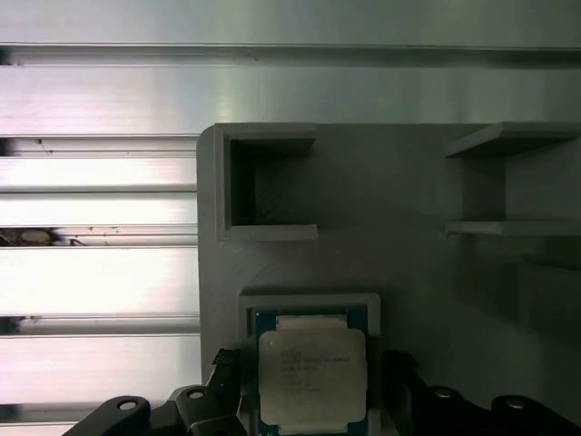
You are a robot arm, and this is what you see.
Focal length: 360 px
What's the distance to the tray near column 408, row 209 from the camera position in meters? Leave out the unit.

0.156

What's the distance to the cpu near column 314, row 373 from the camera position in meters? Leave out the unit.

0.142

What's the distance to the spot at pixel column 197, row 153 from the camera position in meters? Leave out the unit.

0.155

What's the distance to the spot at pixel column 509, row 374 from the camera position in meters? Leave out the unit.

0.160

